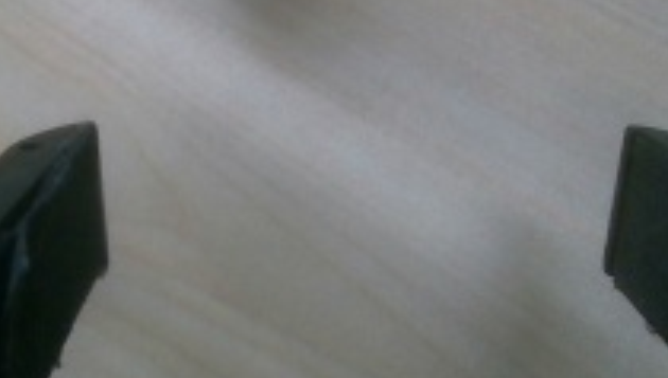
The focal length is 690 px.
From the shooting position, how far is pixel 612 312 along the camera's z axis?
5.08 inches

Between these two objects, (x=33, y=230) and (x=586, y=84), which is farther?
(x=586, y=84)

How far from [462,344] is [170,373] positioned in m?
0.052

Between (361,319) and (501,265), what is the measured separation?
0.027 metres

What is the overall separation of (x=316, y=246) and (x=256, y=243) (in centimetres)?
1.1

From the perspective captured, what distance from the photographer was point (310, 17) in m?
0.138

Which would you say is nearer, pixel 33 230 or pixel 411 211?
pixel 33 230

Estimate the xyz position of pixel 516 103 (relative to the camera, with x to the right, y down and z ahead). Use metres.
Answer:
(0.035, -0.017, 0.136)

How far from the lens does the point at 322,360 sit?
0.126 m

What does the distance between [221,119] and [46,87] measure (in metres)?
0.036

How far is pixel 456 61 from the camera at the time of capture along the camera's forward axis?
137 millimetres

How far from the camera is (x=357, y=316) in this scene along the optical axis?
127 mm

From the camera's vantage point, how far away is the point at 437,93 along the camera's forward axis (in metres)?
0.136

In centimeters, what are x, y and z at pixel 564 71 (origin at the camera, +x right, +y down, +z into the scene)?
(4.5, -2.3, 13.7)

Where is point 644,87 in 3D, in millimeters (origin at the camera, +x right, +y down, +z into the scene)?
(60, -20, 137)

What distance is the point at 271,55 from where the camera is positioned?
0.137m

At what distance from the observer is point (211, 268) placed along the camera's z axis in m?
0.128

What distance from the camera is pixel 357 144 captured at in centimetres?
13.3

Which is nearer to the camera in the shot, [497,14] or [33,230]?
[33,230]
